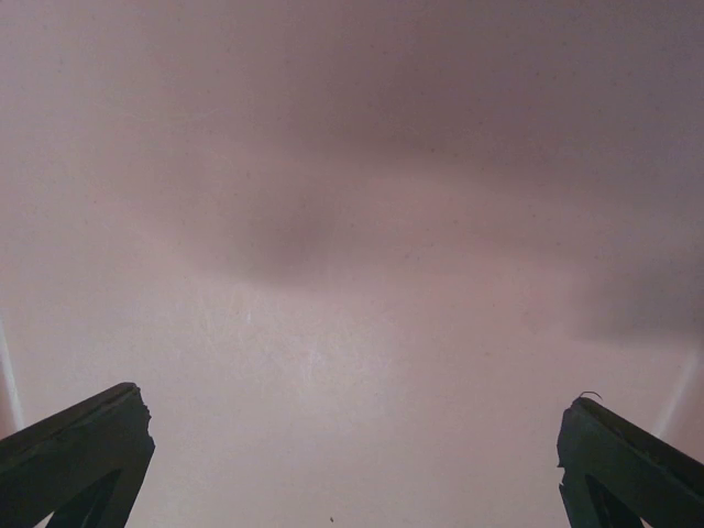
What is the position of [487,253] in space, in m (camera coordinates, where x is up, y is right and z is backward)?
(0.002, 0.034, -0.109)

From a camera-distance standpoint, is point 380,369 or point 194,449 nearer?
point 380,369

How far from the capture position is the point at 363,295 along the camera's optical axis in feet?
0.389

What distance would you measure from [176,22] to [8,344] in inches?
4.80

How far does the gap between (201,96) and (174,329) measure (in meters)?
0.069

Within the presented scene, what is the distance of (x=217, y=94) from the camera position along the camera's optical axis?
106 millimetres

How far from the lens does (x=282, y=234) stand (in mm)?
116

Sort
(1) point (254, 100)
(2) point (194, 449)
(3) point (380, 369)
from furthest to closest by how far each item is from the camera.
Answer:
1. (2) point (194, 449)
2. (3) point (380, 369)
3. (1) point (254, 100)

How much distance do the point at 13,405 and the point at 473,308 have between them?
0.539 feet

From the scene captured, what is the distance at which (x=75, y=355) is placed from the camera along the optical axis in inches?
5.61

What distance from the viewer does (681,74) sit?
8.9 centimetres

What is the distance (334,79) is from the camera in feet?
0.330

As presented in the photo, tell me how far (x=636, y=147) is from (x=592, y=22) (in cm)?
2.9

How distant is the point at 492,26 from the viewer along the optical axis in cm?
9.2

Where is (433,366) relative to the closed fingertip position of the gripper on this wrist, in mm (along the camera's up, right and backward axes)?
(4, 22, -27)

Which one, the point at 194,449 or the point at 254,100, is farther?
the point at 194,449

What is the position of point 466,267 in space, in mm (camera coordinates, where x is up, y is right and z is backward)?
(-1, 29, -111)

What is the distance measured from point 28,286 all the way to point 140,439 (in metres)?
0.081

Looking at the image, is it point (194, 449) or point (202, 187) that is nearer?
point (202, 187)

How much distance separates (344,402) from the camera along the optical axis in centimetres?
13.2

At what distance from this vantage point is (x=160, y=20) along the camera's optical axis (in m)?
0.102

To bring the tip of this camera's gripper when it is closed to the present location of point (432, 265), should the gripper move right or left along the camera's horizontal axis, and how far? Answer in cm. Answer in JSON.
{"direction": "right", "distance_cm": 2.0}

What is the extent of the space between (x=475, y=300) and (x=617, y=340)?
3.8 centimetres

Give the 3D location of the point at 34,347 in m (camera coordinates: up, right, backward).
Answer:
(-0.028, -0.107, -0.144)

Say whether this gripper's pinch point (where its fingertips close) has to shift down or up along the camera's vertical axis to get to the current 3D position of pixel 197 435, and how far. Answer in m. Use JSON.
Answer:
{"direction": "down", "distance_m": 0.025}

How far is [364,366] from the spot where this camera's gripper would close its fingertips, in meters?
0.031

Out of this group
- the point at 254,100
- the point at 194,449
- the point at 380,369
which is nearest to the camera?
the point at 254,100
